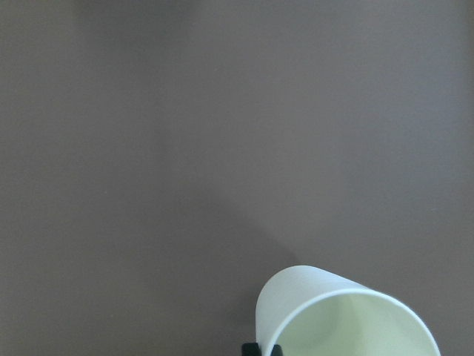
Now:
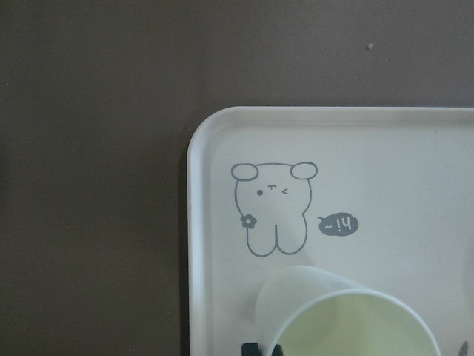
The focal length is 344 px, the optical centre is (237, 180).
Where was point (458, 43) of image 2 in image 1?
out of view
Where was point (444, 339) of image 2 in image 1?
out of view
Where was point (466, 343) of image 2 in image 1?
out of view
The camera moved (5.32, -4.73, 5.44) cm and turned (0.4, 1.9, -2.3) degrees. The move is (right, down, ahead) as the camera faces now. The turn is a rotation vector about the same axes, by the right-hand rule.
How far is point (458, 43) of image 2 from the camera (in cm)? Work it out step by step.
Match in image 1: out of view, so can't triangulate
Estimated depth ≈ 25.8 cm
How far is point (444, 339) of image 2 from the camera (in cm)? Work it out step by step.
Match in image 1: out of view, so can't triangulate
Estimated depth ≈ 24.6 cm
